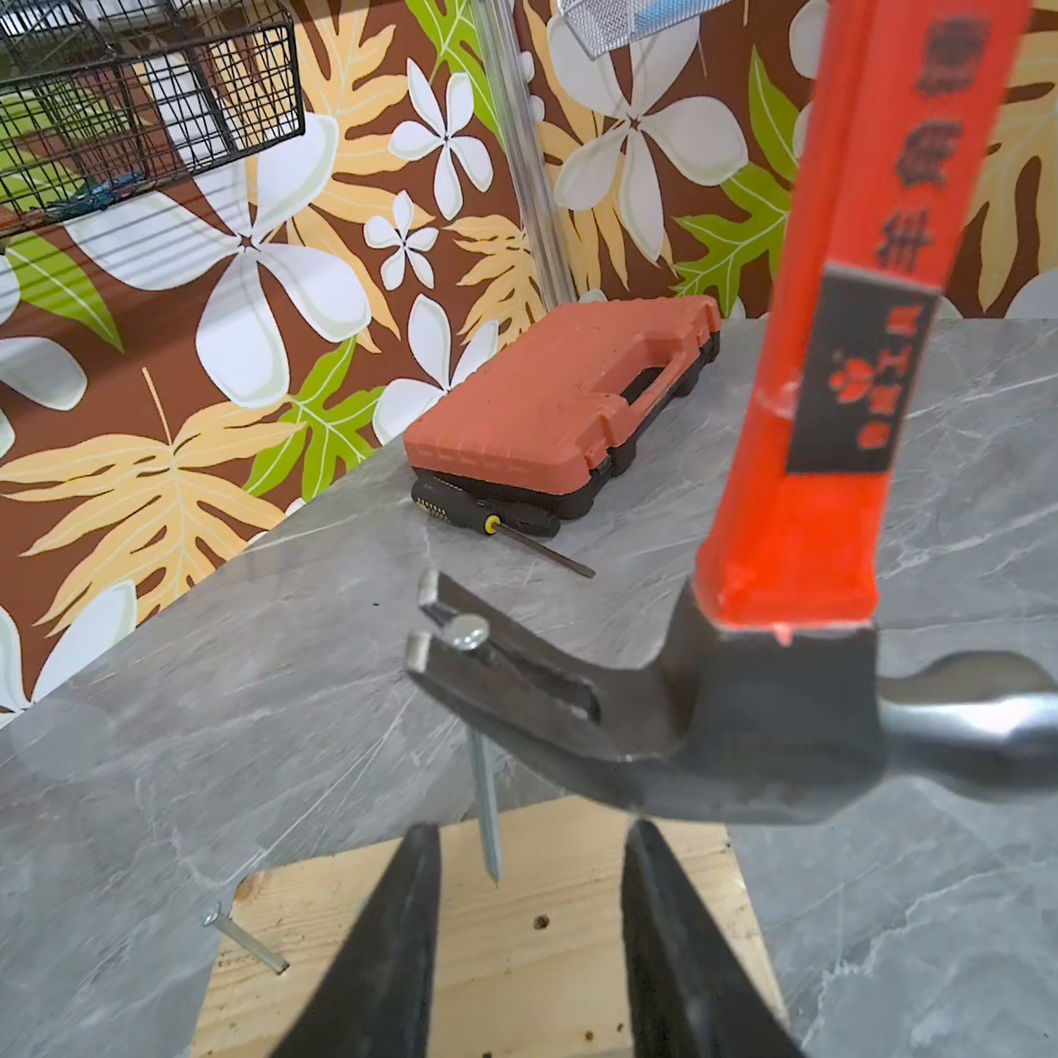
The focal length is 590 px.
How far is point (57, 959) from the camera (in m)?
0.295
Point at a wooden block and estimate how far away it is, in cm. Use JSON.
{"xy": [510, 954], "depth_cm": 20.4}
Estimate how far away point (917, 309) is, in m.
0.066
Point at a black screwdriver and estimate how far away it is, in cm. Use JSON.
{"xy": [488, 522], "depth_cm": 45.4}
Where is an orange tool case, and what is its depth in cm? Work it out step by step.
Pixel: (563, 394)
Edge pixels: (437, 517), (708, 297)
Apparent size = sqrt((708 - 437)**2 + (517 - 297)**2) = 349 px
Real size ~ 31.0 cm
Distance from the camera = focal length * real size / apparent size = 590 * 31.0 / 349 = 52.4 cm
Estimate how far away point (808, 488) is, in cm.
7.4
